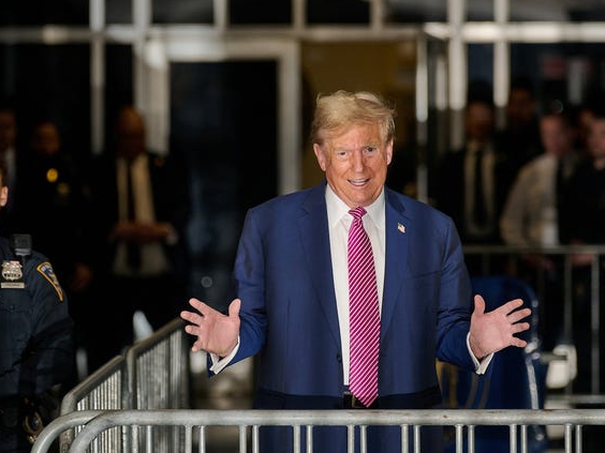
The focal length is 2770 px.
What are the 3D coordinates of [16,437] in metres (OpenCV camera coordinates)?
(-1.10, 0.82, 10.71)

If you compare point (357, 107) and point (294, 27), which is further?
point (294, 27)

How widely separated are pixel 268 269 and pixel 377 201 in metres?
0.48

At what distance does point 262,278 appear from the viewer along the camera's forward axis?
33.4ft

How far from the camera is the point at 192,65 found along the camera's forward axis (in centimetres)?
2248

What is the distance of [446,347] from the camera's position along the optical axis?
10.1 metres

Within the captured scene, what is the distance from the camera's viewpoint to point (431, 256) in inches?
400

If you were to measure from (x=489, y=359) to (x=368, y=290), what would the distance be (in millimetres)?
527

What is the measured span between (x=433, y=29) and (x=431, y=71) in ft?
1.95

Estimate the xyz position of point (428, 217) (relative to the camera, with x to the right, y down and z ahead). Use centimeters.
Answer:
(47, -3, 1030)

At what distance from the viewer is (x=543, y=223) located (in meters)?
21.8

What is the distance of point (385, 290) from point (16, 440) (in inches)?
66.4

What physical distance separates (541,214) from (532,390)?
22.7 ft

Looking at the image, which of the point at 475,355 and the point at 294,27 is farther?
the point at 294,27

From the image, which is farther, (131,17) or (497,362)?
(131,17)

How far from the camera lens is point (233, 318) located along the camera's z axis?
947 centimetres

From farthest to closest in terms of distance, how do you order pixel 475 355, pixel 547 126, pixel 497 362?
pixel 547 126
pixel 497 362
pixel 475 355

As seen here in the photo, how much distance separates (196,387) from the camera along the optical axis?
22138mm

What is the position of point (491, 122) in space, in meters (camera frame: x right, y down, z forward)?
(1.47, -0.81, 21.59)

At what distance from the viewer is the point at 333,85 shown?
22.5m

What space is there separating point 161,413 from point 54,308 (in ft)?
10.1

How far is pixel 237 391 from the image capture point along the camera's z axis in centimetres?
2226

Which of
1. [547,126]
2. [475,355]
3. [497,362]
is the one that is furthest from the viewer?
[547,126]
